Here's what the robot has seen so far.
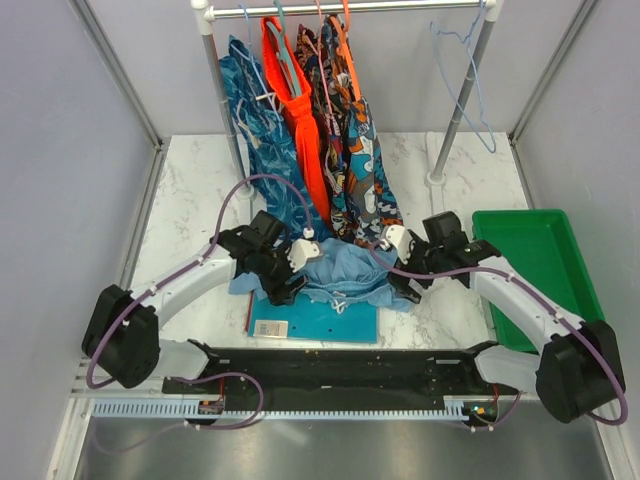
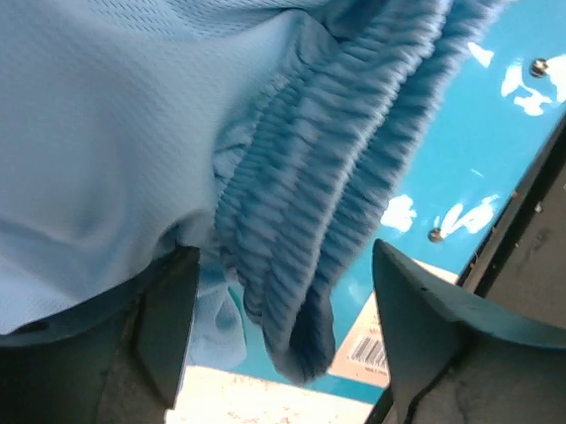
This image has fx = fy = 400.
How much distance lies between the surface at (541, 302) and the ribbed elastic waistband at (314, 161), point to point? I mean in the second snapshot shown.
around 221 millimeters
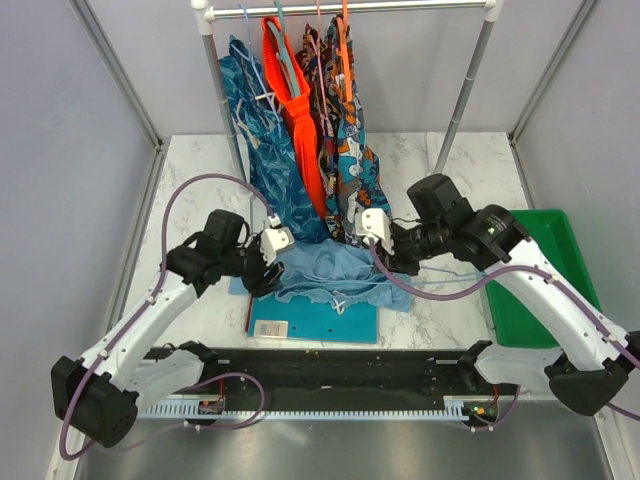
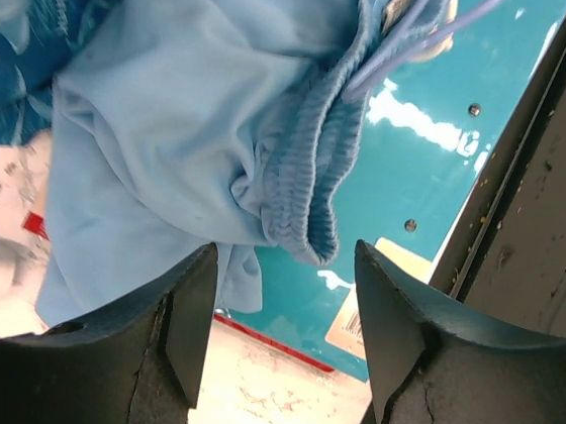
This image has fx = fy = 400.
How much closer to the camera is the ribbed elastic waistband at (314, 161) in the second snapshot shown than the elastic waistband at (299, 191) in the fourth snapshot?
75 millimeters
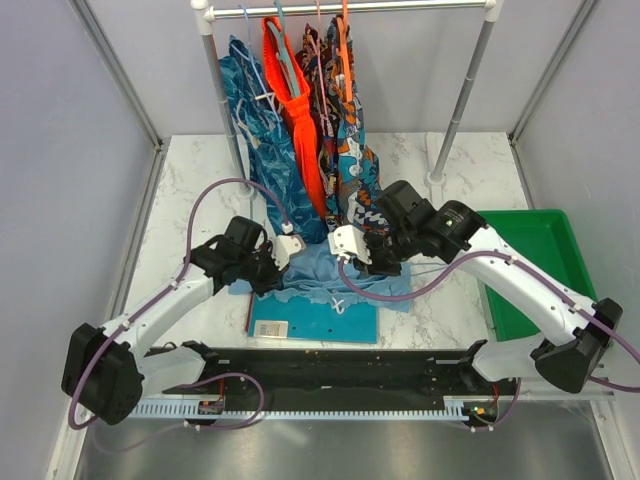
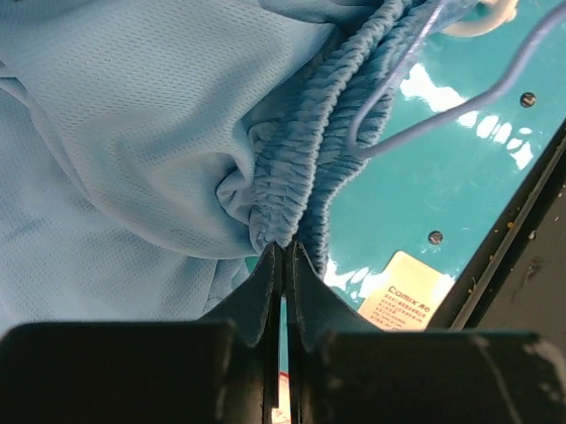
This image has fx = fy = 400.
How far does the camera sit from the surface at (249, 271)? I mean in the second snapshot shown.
around 129 millimeters
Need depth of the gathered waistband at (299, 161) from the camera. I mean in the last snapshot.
around 138 millimeters
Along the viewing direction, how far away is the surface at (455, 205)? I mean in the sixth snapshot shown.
around 212 millimeters
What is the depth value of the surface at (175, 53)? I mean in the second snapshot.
around 93 millimeters
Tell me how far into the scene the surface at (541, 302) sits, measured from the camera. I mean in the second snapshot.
around 251 millimeters
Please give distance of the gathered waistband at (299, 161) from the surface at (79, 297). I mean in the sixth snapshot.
around 128 millimeters
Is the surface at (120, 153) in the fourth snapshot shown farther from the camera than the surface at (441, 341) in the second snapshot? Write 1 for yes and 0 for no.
1
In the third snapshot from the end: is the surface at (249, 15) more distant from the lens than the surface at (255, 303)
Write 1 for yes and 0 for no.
0
